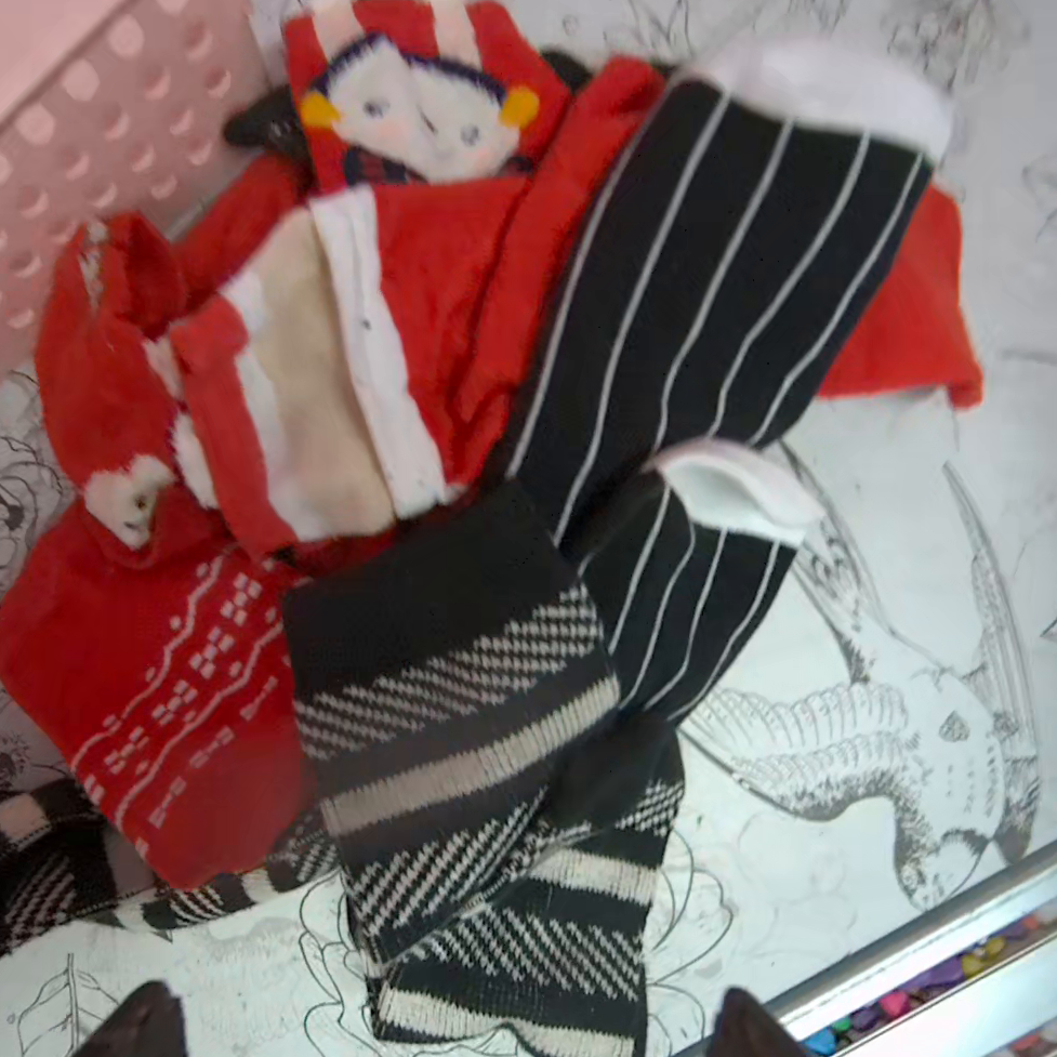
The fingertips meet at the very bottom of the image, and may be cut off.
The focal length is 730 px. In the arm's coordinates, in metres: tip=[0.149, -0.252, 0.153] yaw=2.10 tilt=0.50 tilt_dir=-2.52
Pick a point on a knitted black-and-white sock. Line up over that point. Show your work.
Knitted black-and-white sock: at (752, 211)
Where the gripper would land: (465, 846)
Error right in the picture ≈ 0.068 m
Error up in the picture ≈ 0.141 m
Picture right, in the arm's axes = (cos(yaw), sin(yaw)) = (cos(2.10), sin(2.10)) = (-0.505, 0.863)
Picture up, in the arm's axes = (-sin(yaw), cos(yaw)) = (-0.863, -0.505)
Move = error right * picture right + error up * picture up = 0.068 * (-0.505, 0.863) + 0.141 * (-0.863, -0.505) = (-0.156, -0.013) m
Goal = tip + move = (0.149, -0.252) + (-0.156, -0.013) = (-0.007, -0.265) m
Distance to move = sqrt((-0.156)^2 + (-0.013)^2) = 0.157 m
Lined up already (within 0.02 m)? 0.157 >= 0.02, so no
